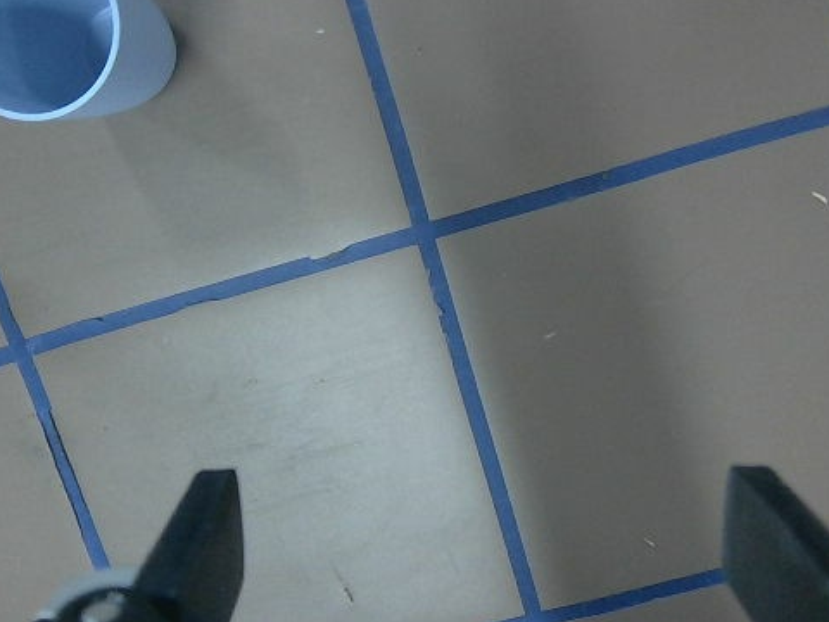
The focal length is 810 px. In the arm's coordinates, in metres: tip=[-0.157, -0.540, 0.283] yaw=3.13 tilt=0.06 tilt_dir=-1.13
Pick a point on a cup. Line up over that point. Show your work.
Cup: pixel (42, 33)
Where the gripper would land: (469, 280)
Error right in the image ≈ -0.209 m
Error up in the image ≈ 0.130 m
Image right, in the arm's axes = (cos(yaw), sin(yaw)) = (cos(3.13), sin(3.13)) = (-1.000, 0.012)
Image up, in the arm's axes = (-sin(yaw), cos(yaw)) = (-0.012, -1.000)
Move = error right × image right + error up × image up = -0.209 × (-1.000, 0.012) + 0.130 × (-0.012, -1.000) = (0.207, -0.133) m
New position = tip + move = (-0.157, -0.540) + (0.207, -0.133) = (0.050, -0.673) m
Distance to move = √(0.207² + (-0.133)²) = 0.246 m
Already lined up (within 0.02 m)? 0.246 ≥ 0.02, so no
